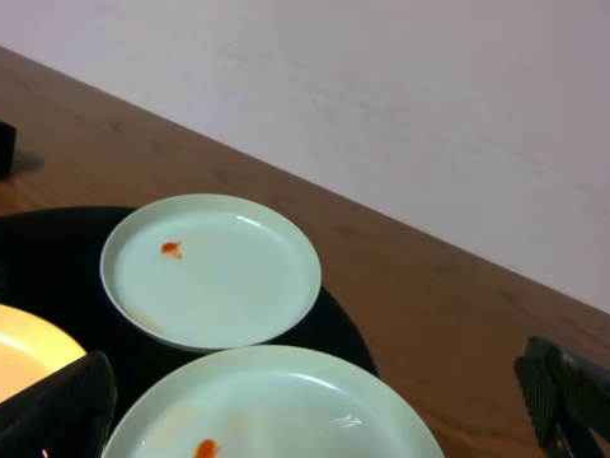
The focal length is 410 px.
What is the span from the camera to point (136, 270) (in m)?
0.34

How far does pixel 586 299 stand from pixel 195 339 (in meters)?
0.53

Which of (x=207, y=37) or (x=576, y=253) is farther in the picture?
(x=207, y=37)

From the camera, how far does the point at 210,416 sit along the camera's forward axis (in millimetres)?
256

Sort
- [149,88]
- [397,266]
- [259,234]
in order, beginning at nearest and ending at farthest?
1. [259,234]
2. [397,266]
3. [149,88]

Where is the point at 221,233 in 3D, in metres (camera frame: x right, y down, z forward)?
(-0.082, 0.004, 0.408)

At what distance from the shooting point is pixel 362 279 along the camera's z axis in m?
0.46

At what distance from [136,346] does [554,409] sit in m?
0.28

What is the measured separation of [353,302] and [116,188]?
0.30 metres

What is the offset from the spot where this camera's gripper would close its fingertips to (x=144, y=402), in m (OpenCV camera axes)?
(-0.094, 0.067, 0.146)

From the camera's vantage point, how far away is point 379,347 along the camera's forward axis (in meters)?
0.37

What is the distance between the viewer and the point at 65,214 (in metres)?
0.38

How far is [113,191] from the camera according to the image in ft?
1.53

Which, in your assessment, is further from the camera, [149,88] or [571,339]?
[149,88]

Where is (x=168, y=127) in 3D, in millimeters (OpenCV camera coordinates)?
(-226, -167, 679)

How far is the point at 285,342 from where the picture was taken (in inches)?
13.23

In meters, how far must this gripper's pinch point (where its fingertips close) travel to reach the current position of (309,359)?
0.21

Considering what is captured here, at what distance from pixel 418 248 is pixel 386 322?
18.6cm

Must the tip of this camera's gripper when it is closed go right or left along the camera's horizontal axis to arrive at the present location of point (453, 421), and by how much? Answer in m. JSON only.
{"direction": "right", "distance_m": 0.116}

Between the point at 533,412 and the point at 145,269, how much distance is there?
0.32 metres

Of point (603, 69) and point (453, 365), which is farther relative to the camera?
point (603, 69)

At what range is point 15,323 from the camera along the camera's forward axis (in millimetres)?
259

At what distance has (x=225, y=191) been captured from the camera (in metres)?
0.55

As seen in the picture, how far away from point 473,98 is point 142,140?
46.3 centimetres

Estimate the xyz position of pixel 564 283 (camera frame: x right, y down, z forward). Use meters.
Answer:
(0.357, 0.074, 0.562)

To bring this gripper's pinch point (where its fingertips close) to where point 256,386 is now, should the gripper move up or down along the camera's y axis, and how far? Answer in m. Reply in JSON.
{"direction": "down", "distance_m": 0.073}

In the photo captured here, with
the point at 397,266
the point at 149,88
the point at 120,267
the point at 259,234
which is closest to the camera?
the point at 120,267
